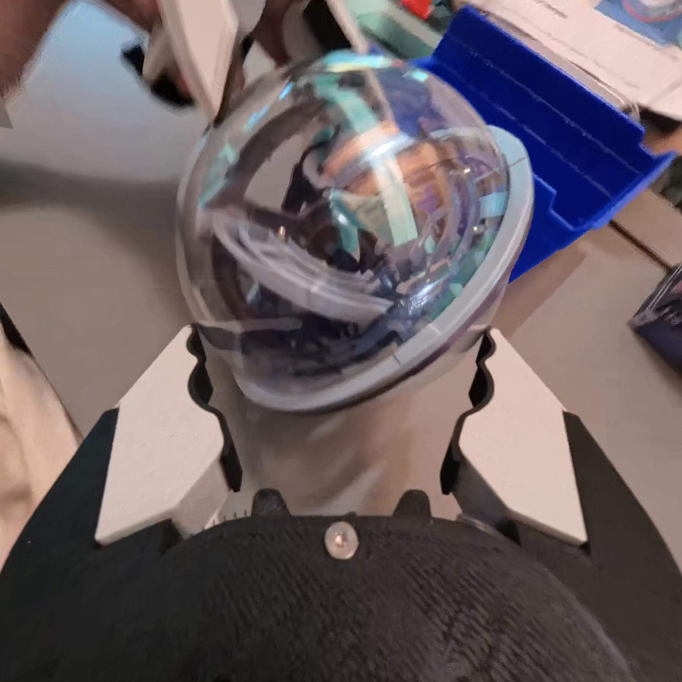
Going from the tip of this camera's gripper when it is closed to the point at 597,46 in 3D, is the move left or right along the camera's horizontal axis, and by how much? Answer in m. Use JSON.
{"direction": "right", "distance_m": 0.258}

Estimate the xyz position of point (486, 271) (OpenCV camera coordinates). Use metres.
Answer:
(0.048, -0.023, 0.094)

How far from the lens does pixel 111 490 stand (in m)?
0.060

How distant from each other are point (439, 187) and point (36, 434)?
263 millimetres

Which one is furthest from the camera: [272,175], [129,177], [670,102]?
[670,102]

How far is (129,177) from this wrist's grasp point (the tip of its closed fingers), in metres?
0.239

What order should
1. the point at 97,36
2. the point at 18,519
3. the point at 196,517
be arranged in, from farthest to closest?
the point at 97,36
the point at 18,519
the point at 196,517

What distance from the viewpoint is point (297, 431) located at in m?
0.187

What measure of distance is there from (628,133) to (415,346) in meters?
0.386

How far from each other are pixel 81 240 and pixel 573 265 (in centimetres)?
47.6

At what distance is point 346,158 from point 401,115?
0.023 meters

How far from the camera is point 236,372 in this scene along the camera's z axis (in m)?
0.117

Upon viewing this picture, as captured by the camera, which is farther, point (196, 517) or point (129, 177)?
point (129, 177)

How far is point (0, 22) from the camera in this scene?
0.158 meters

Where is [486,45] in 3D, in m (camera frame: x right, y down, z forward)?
(0.166, -0.338, 0.327)

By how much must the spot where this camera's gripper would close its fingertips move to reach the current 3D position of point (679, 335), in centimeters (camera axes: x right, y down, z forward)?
(33.2, 0.9, 12.8)

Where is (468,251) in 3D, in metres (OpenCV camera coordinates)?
(0.043, -0.030, 0.096)

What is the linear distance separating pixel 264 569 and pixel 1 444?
237 millimetres

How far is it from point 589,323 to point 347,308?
0.330 meters

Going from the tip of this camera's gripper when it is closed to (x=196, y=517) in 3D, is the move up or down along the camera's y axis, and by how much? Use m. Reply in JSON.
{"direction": "down", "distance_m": 0.053}

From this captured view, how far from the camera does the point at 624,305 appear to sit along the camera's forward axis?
0.322 meters

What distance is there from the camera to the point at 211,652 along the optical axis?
3.8cm

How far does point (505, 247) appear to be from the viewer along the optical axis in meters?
0.094

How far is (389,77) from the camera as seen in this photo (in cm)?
9.3

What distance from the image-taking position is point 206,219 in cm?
9.5

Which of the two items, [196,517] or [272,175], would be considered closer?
[196,517]

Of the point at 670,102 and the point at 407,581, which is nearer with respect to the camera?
the point at 407,581
